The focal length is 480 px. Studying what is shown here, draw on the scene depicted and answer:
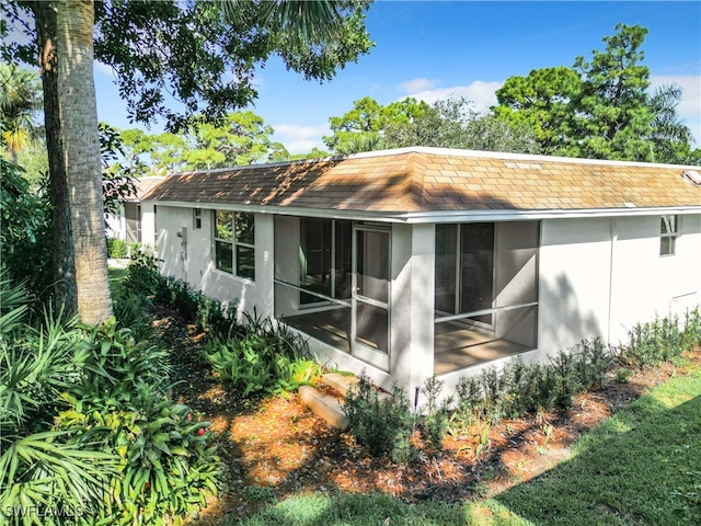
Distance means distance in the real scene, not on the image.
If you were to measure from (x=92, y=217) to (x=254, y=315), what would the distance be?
510 cm

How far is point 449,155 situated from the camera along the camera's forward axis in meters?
7.67

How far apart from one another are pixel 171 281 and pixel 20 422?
1101 centimetres

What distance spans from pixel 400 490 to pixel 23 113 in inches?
793

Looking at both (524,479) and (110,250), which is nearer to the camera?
(524,479)

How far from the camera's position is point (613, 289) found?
945 centimetres

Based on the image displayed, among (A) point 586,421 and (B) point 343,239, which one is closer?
(A) point 586,421

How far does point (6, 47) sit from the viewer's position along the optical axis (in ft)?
31.0

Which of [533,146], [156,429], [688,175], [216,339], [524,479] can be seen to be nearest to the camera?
[156,429]

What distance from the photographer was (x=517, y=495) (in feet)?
16.5

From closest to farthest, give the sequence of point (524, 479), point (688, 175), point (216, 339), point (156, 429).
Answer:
1. point (156, 429)
2. point (524, 479)
3. point (216, 339)
4. point (688, 175)

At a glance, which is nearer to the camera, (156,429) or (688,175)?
(156,429)

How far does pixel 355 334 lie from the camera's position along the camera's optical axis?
782 centimetres

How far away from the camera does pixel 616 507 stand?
4.79 m

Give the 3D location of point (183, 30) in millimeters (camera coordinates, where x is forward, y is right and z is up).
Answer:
(9547, -3316, 4621)

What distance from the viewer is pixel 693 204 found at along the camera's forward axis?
34.8ft

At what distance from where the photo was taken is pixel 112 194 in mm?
9109

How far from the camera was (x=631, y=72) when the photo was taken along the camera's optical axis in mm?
28047

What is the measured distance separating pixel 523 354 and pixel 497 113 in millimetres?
34237

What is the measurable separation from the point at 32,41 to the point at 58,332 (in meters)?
7.62

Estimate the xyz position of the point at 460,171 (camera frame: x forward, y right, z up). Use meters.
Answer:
(7.38, 1.69, 1.40)

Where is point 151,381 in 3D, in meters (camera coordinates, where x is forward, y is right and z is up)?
(5.61, -2.32, -1.39)

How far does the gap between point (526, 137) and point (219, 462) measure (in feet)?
95.6
